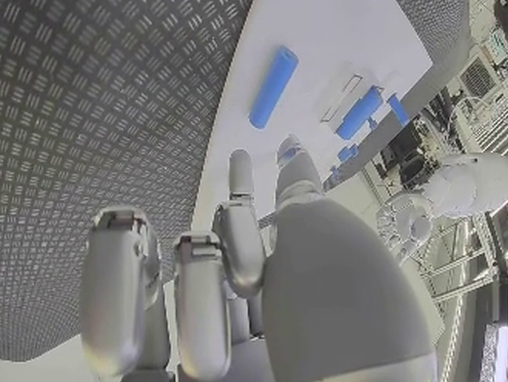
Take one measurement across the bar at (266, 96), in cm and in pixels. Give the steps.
True size: about 5.0 cm
Edges: (252, 125), (290, 49)
Size in the image = sqrt((290 - 252)^2 + (125 - 49)^2) = 85 px
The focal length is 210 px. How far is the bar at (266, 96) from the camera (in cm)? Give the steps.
Distance = focal length * true size / size in the image = 210 * 5.0 / 85 = 12.4 cm
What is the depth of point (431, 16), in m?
0.164
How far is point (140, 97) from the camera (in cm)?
9.0
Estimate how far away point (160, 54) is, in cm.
8.0
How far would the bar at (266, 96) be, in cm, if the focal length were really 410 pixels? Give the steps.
Distance = focal length * true size / size in the image = 410 * 5.0 / 85 = 24.1 cm
